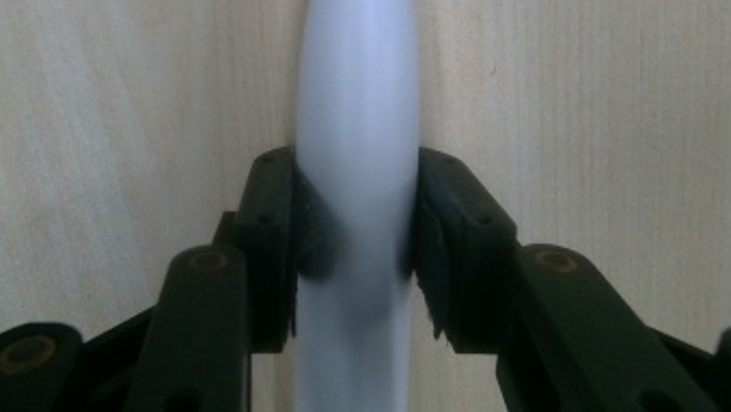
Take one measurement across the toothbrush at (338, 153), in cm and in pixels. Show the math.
True size ≈ 2.2 cm
Endpoints: (296, 153), (417, 153)
Size in pixels = 417 - 296 = 121 px
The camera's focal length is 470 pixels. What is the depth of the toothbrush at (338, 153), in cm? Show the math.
Depth = focal length · true size / size in pixels = 470 · 2.2 / 121 = 8.5 cm
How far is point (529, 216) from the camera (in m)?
0.115
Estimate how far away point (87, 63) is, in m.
0.106
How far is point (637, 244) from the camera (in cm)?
11.7
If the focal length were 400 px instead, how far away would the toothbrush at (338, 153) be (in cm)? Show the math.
Depth = focal length · true size / size in pixels = 400 · 2.2 / 121 = 7.3 cm
